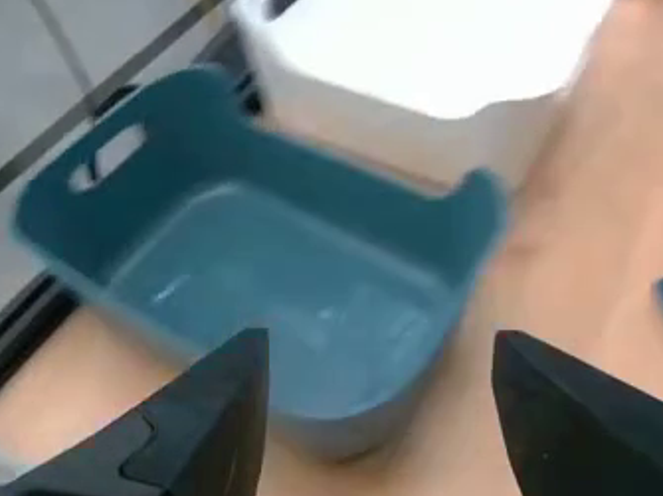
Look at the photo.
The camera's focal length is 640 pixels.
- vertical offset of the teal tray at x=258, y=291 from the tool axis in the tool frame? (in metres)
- Down: 0.080 metres
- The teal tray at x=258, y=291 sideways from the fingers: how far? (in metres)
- Left: 0.045 metres
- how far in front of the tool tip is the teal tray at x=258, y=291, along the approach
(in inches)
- 8.8 inches
